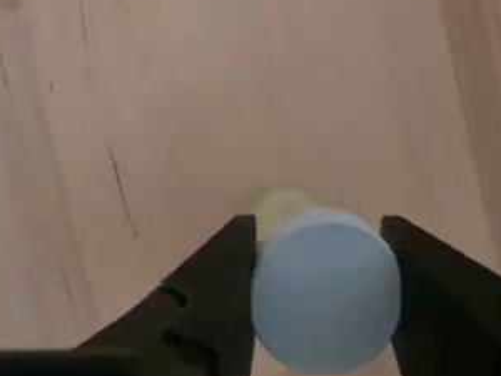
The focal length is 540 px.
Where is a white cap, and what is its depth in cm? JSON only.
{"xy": [324, 289], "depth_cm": 8.4}
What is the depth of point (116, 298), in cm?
14.8
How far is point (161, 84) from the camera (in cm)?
14.7
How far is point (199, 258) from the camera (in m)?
0.083
